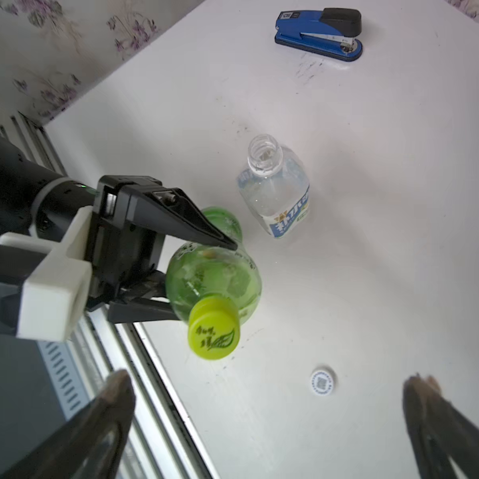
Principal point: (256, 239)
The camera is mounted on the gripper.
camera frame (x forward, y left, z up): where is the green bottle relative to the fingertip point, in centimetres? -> (8.6, 3.4, 2.5)
